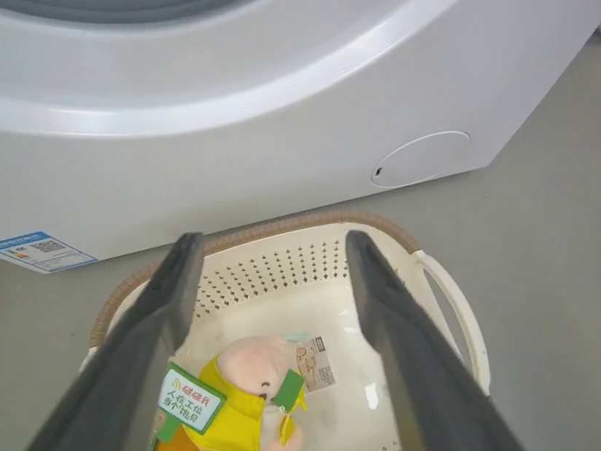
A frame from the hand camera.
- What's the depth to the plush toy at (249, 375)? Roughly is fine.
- About 29 centimeters
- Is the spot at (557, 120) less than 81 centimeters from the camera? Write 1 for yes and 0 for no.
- 1
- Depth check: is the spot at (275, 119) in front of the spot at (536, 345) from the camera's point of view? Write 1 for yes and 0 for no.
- 1
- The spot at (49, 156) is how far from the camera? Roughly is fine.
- About 26 centimeters
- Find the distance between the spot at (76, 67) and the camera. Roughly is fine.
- About 23 centimeters
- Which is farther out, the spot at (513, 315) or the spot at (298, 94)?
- The spot at (513, 315)
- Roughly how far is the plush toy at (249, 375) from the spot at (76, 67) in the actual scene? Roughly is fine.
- About 26 centimeters
